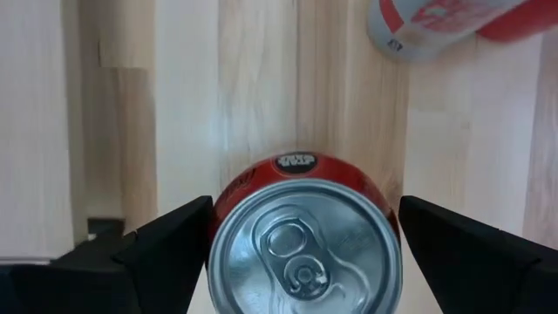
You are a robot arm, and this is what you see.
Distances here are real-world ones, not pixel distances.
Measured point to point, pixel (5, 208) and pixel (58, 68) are 8.4 cm apart.
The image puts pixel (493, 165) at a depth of 19.4 cm.
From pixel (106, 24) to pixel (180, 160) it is 10.5 cm.
